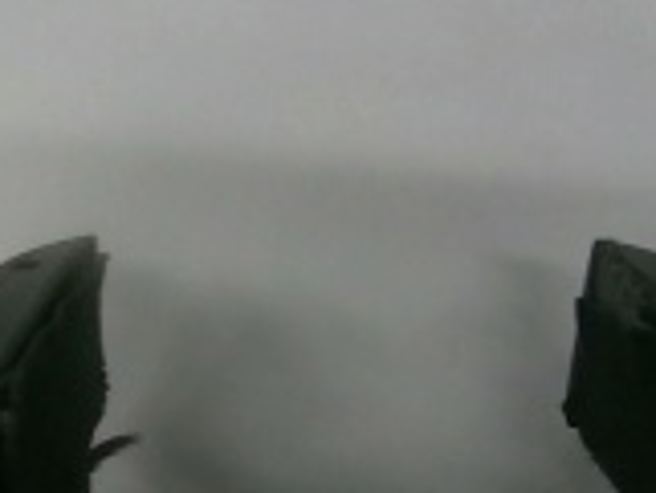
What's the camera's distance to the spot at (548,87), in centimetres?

It's about 14.2 centimetres away.

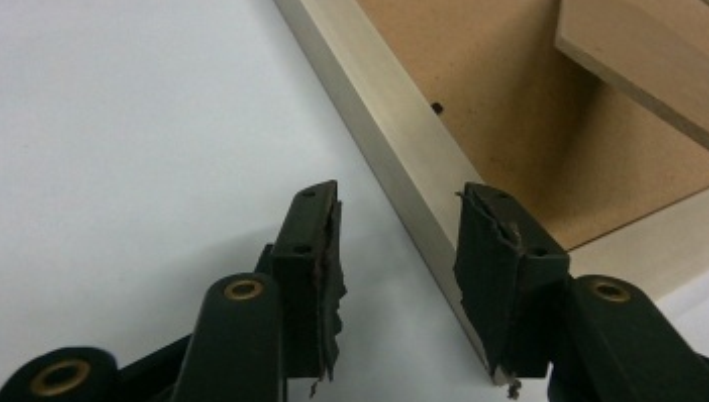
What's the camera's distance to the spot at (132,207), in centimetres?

It's about 13.4 centimetres away.

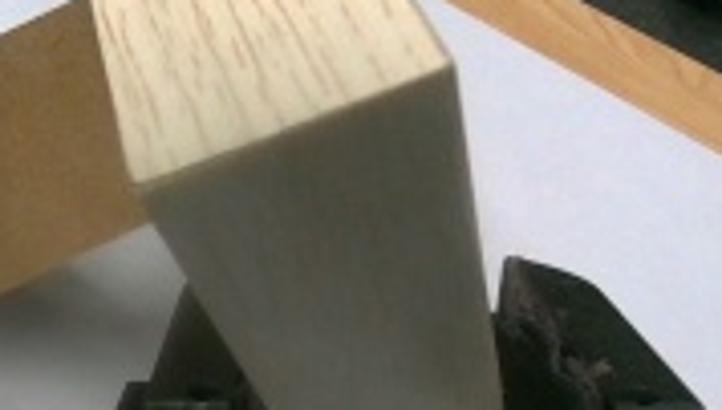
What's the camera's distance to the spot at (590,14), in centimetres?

It's about 50.0 centimetres away.

